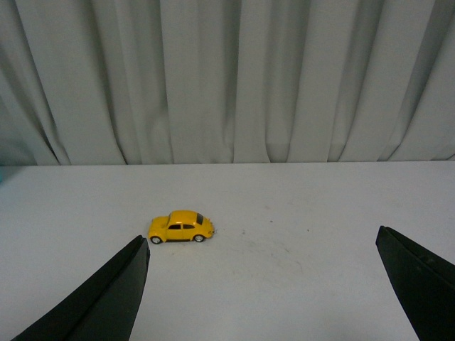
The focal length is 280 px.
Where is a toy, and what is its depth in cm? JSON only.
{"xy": [183, 225], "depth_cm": 43.2}
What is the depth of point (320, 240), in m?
0.466
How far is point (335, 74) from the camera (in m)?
0.555
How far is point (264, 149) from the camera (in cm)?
64.4
